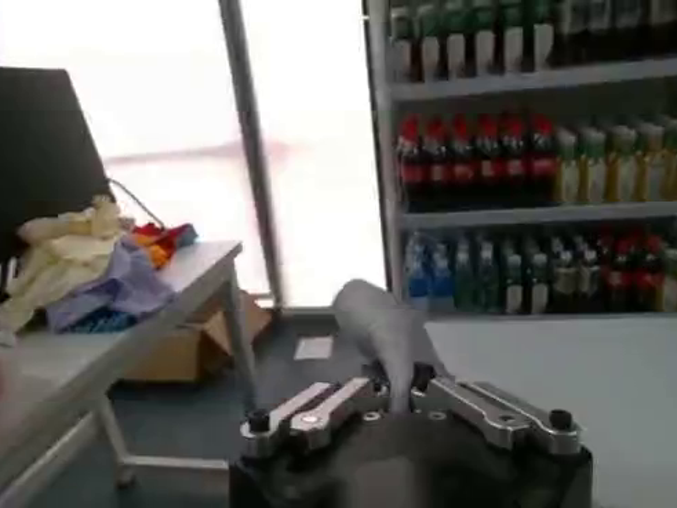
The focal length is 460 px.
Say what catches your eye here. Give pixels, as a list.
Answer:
- T-shirt (381,325)

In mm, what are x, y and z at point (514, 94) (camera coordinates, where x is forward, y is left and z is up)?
(1472, -585, 526)

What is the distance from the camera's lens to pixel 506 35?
115.7cm

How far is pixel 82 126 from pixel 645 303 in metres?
1.562

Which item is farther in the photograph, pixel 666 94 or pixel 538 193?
pixel 666 94

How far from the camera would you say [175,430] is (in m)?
1.680

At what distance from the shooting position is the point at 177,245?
3.589ft

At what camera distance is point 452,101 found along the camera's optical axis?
4.972ft

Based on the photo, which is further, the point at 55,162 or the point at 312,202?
the point at 312,202

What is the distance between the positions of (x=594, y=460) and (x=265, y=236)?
6.168 feet

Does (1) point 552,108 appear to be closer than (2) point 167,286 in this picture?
No

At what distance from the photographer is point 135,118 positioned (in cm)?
213.7

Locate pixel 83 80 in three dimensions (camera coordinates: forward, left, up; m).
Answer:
(2.132, 1.149, 0.781)

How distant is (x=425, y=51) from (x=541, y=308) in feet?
2.657

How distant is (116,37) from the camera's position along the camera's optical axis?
6.657 ft

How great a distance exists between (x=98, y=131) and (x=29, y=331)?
174.4cm

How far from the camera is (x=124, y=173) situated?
224.9 centimetres

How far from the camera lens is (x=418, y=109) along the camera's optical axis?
1.558 metres
